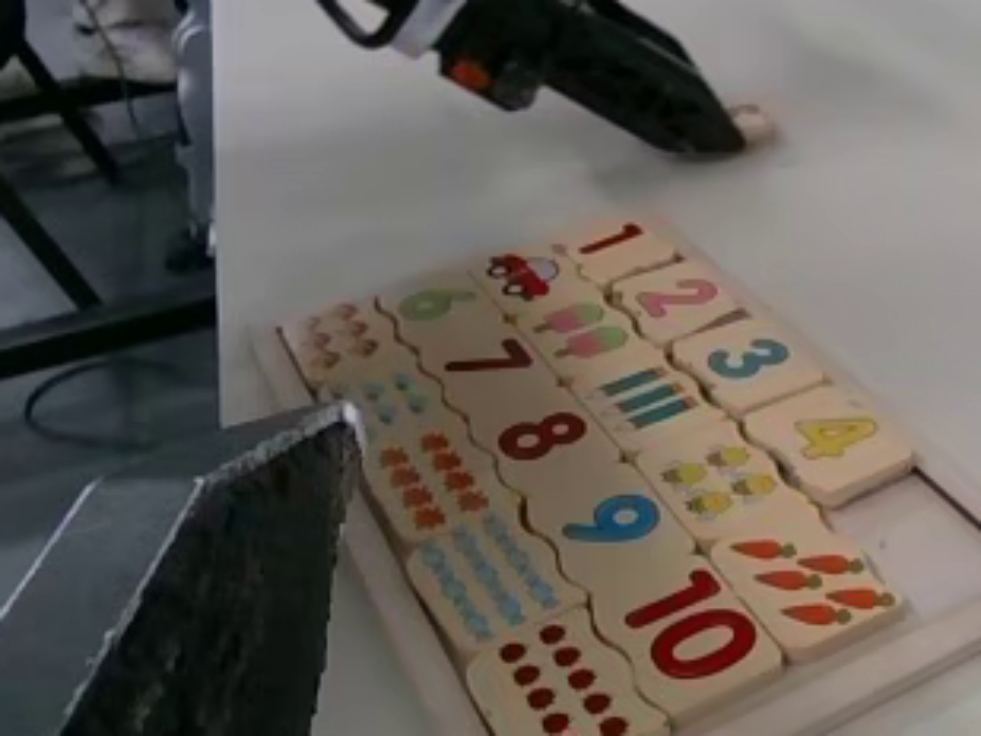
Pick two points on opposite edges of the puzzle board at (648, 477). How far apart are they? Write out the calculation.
Real size ≈ 12.4 cm
Edge pixels: (381, 616), (844, 377)
Apparent size = √((844 - 381)² + (616 - 377)²) = 521 px
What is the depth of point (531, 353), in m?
0.326
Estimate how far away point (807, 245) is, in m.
0.372
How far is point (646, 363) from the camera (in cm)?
31.7
